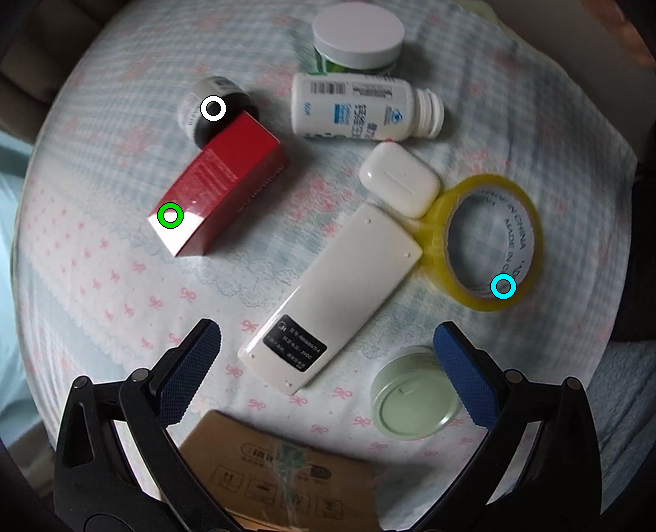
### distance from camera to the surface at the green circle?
approximately 13.4 cm

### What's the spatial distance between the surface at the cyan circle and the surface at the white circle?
approximately 23.0 cm

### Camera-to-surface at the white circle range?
approximately 13.2 cm

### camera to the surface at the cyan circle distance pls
approximately 14.8 cm

